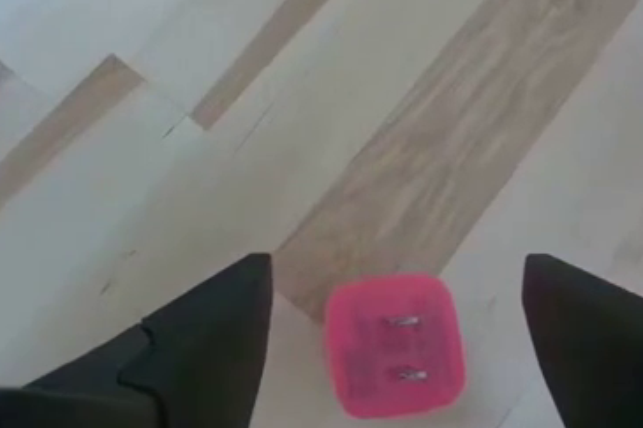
I'm curious how wide the pink plug adapter is.
A: 0.8 inches
B: 1.3 inches
Answer:
B
